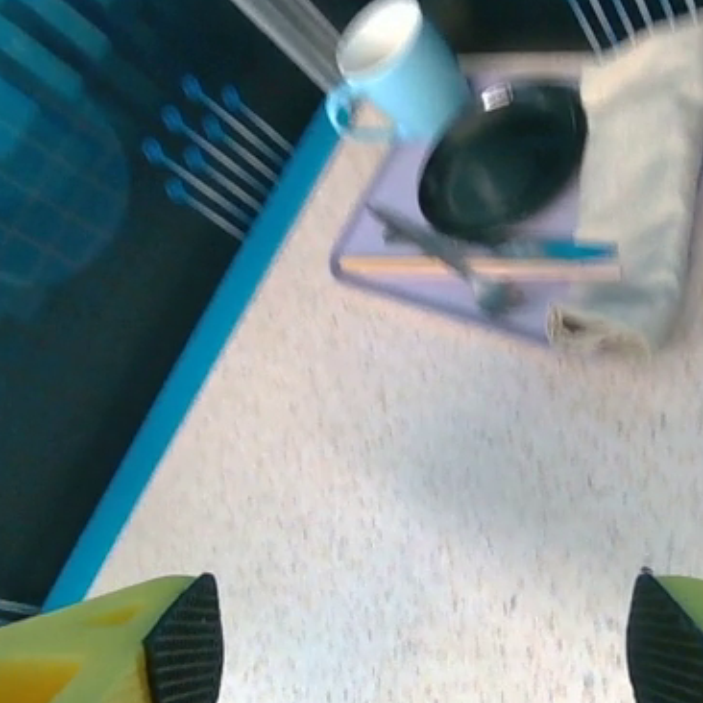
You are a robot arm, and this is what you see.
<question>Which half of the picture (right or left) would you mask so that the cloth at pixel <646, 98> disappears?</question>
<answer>Right</answer>
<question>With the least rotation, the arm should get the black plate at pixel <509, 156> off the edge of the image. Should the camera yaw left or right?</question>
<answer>Left</answer>
